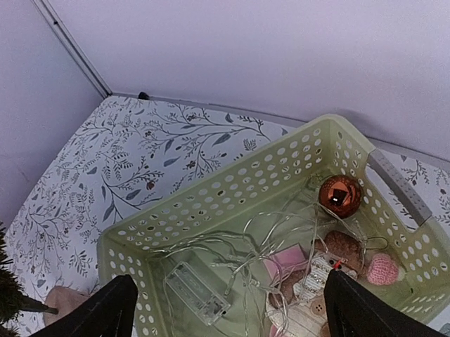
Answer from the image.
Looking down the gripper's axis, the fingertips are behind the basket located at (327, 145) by 0.18 m.
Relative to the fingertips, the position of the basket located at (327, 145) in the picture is higher.
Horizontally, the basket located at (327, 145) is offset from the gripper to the right.
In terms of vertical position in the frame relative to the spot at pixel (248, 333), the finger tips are further up.
